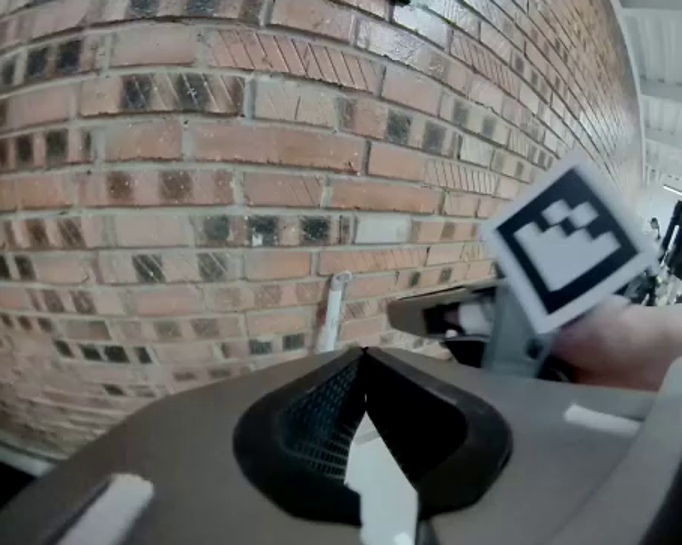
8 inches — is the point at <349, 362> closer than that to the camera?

Yep

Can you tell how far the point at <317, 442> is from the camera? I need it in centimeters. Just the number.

7.6

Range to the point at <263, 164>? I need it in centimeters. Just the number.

27.0

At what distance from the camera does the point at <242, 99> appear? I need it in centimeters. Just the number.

21.8

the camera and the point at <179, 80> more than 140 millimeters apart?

Yep

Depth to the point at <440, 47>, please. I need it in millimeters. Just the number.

245

